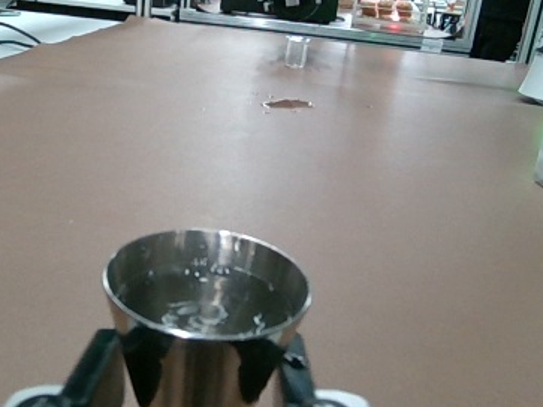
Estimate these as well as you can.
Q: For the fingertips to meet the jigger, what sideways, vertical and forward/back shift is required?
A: 0 centimeters to the right, 3 centimeters up, 1 centimeter back
